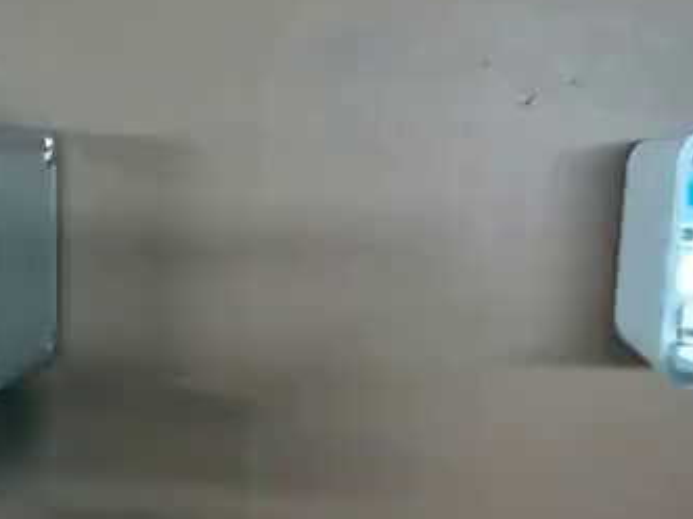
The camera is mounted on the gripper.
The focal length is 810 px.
Prompt: Looking at this photo, what's the depth of the medical kit at (13, 260) in cm? Roughly is fine.
Response: ~50cm

Prompt: Looking at this photo, what's the depth of the waste bin at (624, 268) in cm? Roughly is fine.
Response: ~54cm

Prompt: Looking at this photo, what's the depth of the spot at (430, 216) in cm? Roughly is fine.
Response: ~56cm

Prompt: Looking at this photo, what's the depth of the spot at (547, 164) in cm? Roughly is fine.
Response: ~55cm

Prompt: Looking at this photo, what's the depth of the spot at (478, 82) in cm? Roughly is fine.
Response: ~55cm

Prompt: Looking at this photo, what's the depth of the spot at (24, 260) in cm? Roughly is fine.
Response: ~52cm

Prompt: What depth does the camera see the spot at (457, 88) at in cm? Roughly is fine.
Response: ~55cm

Prompt: what is distance of the spot at (216, 47) to the camera
Answer in cm. Roughly is fine.
Response: ~55cm

